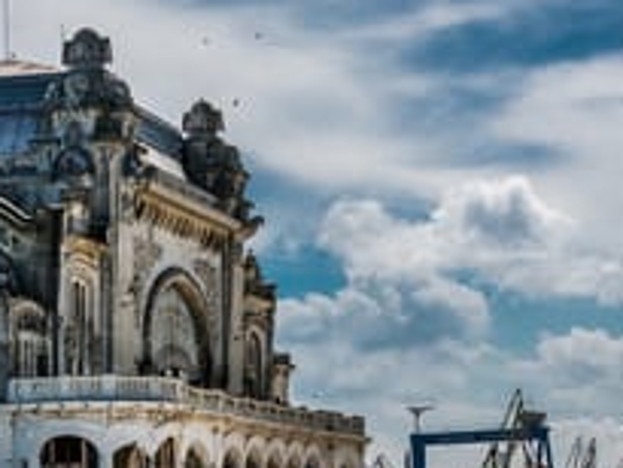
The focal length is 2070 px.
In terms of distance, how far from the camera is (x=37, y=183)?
256ft

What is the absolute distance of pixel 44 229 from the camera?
245 feet

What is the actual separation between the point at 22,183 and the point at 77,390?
12995mm

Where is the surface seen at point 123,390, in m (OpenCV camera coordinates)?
(-6.21, 5.15, 67.79)

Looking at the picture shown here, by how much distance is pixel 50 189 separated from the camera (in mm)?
77175

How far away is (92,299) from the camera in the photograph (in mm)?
76284

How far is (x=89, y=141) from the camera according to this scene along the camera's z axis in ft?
254

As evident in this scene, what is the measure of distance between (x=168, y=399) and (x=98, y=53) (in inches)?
657

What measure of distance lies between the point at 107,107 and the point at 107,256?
5741mm

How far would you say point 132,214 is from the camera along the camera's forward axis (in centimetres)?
7911

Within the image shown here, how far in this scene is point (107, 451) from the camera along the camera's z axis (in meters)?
67.5

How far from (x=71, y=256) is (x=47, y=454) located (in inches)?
302

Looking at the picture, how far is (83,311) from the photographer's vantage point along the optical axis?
75.4 m

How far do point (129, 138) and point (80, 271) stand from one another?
6.24 meters

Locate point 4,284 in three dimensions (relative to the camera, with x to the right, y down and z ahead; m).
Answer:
(-10.72, 1.75, 71.85)

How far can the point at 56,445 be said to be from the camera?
71190mm

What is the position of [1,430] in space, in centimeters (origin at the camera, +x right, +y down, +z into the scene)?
(-1029, 651, 6822)

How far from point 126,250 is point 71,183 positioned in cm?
370
